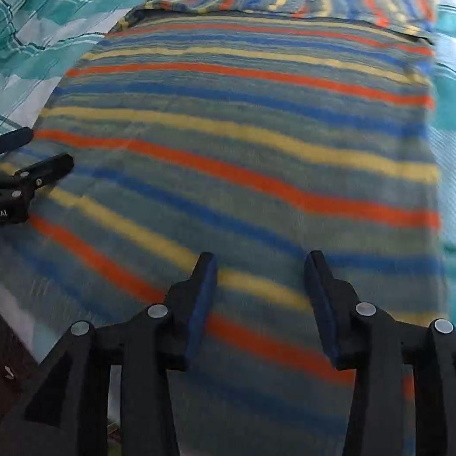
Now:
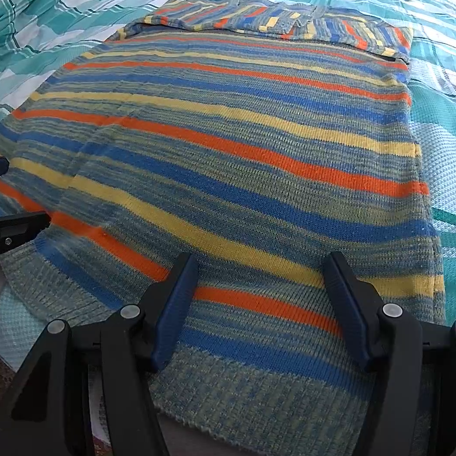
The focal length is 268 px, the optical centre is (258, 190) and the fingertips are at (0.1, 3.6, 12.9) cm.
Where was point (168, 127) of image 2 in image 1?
[176, 151]
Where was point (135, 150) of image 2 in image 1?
[144, 178]
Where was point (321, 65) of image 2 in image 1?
[337, 56]
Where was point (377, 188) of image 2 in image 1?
[391, 220]
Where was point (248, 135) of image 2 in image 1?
[257, 161]
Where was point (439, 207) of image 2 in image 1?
[454, 240]
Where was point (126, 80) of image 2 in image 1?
[130, 90]
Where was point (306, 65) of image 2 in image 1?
[320, 58]
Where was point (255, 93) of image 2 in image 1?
[265, 103]
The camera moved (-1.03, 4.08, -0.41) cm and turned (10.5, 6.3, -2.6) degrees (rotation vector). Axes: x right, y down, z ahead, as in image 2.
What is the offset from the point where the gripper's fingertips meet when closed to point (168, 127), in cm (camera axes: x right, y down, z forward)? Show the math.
In image 1: (176, 151)
Lens distortion: small
Corrected for the turn = (176, 151) rotated by (-10.5, -6.3, 2.6) degrees = (144, 195)
Shift in y = 195 - 127 = 68 px
Pixels from centre = 195 - 190 = 5 px
Depth = (focal length * move down - pixels from centre * move ahead) / shift = (268 * 4.08 - 5 * (-0.41)) / 68 = (1093.44 - (-2.05)) / 68 = 1095.49 / 68 = 16.1 cm
Right of the camera ≈ -5.7 cm
Down from the camera ≈ -4.0 cm
Offset = (right, down, depth) - fingertips = (-5.7, -4.0, 16.1) - (0.1, 3.6, 12.9) = (-5.8, -7.6, 3.2) cm
Would the fingertips close on that exact spot? no
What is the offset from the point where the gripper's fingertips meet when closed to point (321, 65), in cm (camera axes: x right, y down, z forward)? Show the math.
In image 1: (337, 56)
Lens distortion: large, but it mostly cancels out here
Corrected for the turn = (337, 56) rotated by (-10.5, -6.3, 2.6) degrees = (306, 118)
Shift in y = 118 - 65 = 53 px
Pixels from centre = 118 - 190 = -72 px
Depth = (focal length * move down - pixels from centre * move ahead) / shift = (268 * 4.08 - (-72) * (-0.41)) / 53 = (1093.44 - 29.52) / 53 = 1063.92 / 53 = 20.1 cm
Right of the camera ≈ 5.2 cm
Down from the camera ≈ -10.4 cm
Offset = (right, down, depth) - fingertips = (5.2, -10.4, 20.1) - (0.1, 3.6, 12.9) = (5.1, -14.0, 7.2) cm
Would the fingertips close on that exact spot? no
